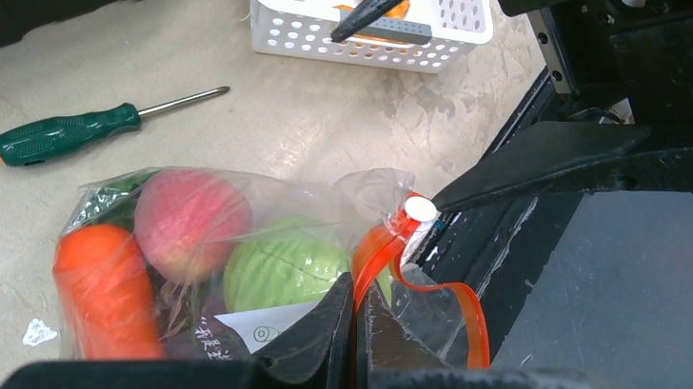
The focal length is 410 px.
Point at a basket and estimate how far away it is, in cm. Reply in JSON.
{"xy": [446, 8], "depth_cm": 41.9}
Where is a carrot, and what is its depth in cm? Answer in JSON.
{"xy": [101, 278], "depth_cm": 21.9}
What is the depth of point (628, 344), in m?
0.456
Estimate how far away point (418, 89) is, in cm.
42.5
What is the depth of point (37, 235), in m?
0.279
